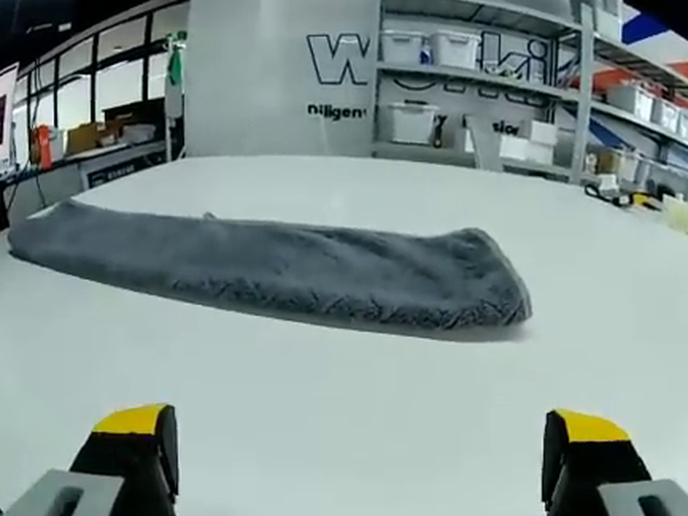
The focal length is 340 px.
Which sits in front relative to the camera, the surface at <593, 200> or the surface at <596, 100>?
the surface at <593, 200>
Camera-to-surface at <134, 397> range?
0.172 m
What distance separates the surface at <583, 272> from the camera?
0.334 m
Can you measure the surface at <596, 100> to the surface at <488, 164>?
1.584 m
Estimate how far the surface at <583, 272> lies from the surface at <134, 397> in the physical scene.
0.464 m
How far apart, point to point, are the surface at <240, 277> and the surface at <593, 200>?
0.884 m
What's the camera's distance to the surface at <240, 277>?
0.302 m
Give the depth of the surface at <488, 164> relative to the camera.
1.592 m
